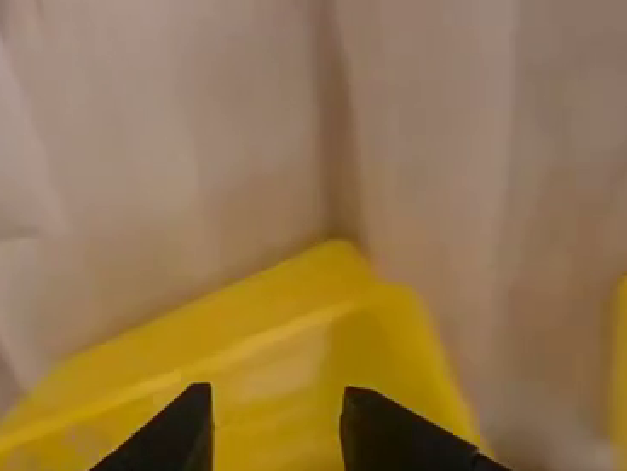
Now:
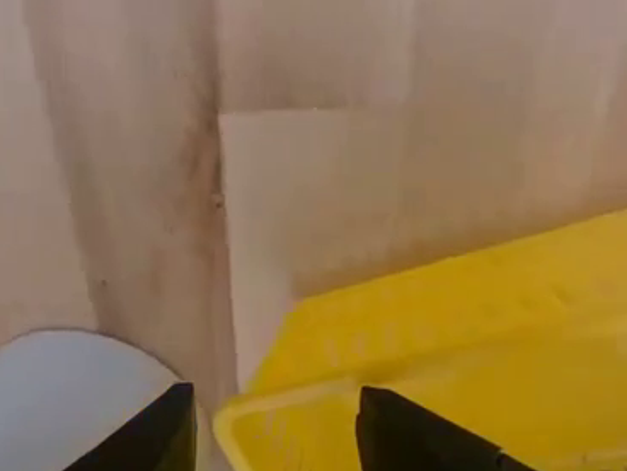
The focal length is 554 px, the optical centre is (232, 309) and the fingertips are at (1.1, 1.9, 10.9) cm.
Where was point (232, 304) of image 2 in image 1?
[12, 371]
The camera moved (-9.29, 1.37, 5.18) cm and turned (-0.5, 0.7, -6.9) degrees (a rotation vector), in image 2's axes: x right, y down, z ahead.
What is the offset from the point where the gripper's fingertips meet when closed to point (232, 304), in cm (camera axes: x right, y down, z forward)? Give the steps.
Match in image 1: (12, 371)
Lens distortion: small
Without the rotation = (12, 371) rotated by (0.5, -0.7, 6.9) degrees = (-1, 339)
Shift in x = -1 − 232 = -233 px
Pixels from centre = -1 − 232 = -233 px
Depth = (focal length × move right − pixels from centre × move ahead) ÷ shift = (554 × (-9.29) − (-233) × 5.18) ÷ (-233) = (-5146.66 − (-1206.94)) ÷ (-233) = -3939.72 ÷ (-233) = 16.9 cm
Right of the camera = (x − centre x) × depth ÷ focal length = (232 − 232) × 16.9 ÷ 554 = 0.0 cm
Down from the camera = (y − centre y) × depth ÷ focal length = (304 − 309) × 16.9 ÷ 554 = -0.2 cm
From the fingertips = (right, down, depth) − fingertips = (0.0, -0.2, 16.9) − (1.1, 1.9, 10.9) = (-1.1, -2.1, 6.0) cm
Between the fingers? no
